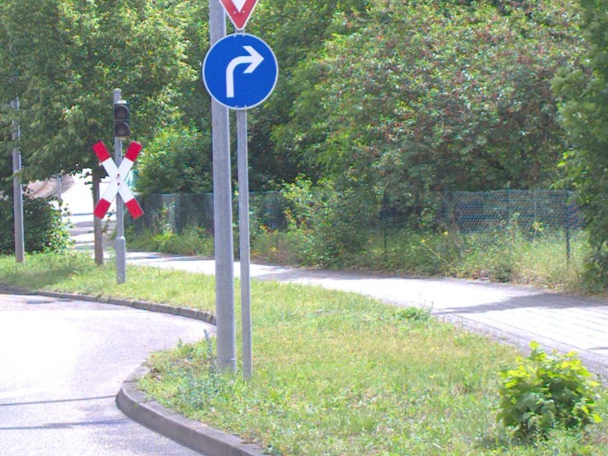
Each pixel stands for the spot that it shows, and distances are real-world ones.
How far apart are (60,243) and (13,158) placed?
212cm

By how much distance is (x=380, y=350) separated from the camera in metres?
20.3

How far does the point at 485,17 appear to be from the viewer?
42912 millimetres

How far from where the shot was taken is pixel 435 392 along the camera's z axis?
15.7m

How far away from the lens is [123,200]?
35159mm

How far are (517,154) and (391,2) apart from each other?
23.9ft

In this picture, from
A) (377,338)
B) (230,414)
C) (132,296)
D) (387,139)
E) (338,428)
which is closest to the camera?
(338,428)

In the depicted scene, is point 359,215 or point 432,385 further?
point 359,215

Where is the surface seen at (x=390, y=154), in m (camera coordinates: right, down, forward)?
(1.46, -1.22, 36.79)

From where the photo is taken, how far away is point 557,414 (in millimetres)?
11945

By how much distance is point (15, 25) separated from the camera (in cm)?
3892

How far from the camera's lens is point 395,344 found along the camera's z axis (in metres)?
21.1

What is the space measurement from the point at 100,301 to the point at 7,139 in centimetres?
1325

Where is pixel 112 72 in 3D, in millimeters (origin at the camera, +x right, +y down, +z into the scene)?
(-3418, -2762, 38801)

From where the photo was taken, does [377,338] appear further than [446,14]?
No

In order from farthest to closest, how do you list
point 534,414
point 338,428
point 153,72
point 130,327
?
1. point 153,72
2. point 130,327
3. point 338,428
4. point 534,414

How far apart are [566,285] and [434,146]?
5882 millimetres

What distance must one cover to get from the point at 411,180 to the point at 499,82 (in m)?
2.10

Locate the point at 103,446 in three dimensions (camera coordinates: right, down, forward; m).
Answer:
(-1.38, 1.49, 14.92)

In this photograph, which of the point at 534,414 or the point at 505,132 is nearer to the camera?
the point at 534,414

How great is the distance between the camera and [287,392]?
16212 mm

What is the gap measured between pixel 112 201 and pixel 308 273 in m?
4.71

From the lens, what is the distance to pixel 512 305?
26468 millimetres
